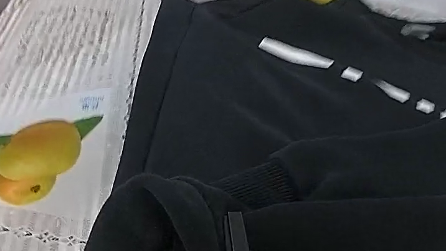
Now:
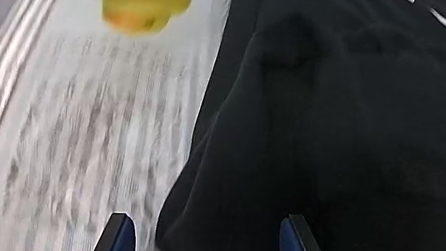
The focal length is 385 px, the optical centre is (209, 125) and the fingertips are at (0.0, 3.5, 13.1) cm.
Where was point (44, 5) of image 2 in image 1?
out of view
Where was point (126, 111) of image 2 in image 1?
out of view
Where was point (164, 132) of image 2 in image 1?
out of view
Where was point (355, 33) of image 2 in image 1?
[256, 171]
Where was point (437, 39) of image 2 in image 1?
[385, 125]
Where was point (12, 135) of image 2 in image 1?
out of view
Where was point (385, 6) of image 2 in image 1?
[318, 98]
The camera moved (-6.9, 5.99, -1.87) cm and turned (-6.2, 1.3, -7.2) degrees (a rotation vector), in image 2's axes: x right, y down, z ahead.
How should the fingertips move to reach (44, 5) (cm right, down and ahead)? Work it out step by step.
Same point in image 1: out of view, so can't triangulate
Depth by eye ≈ 22.1 cm
Right of the camera ≈ -10.5 cm
Down from the camera ≈ -7.6 cm
Offset = (right, down, depth) − fingertips = (-10.5, -7.6, 22.1) − (0.0, 3.5, 13.1) = (-10.5, -11.1, 9.0) cm
Is that point where the fingertips would close? no
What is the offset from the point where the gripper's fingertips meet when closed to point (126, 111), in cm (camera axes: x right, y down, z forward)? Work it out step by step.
Same point in image 1: out of view, so can't triangulate
Depth by eye ≈ 18.8 cm
Right of the camera = (x − centre x) × depth ÷ focal length = (126 − 209) × 18.8 ÷ 385 = -4.1 cm
Down from the camera = (y − centre y) × depth ÷ focal length = (111 − 125) × 18.8 ÷ 385 = -0.7 cm
Offset = (right, down, depth) − fingertips = (-4.1, -0.7, 18.8) − (0.0, 3.5, 13.1) = (-4.1, -4.2, 5.7) cm
Is that point where the fingertips would close? no
